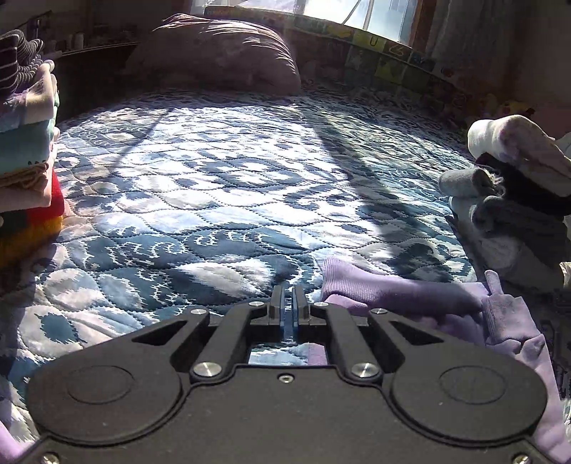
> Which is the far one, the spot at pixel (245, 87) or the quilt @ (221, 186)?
The spot at pixel (245, 87) is deeper.
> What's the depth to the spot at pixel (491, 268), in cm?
About 29 cm.
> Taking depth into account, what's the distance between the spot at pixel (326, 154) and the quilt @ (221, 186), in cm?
About 24 cm.
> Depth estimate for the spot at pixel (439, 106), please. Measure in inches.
54 in.
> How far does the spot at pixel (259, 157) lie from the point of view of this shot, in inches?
It's roughly 16 in from the lens.
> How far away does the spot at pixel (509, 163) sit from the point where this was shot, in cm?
About 27 cm.
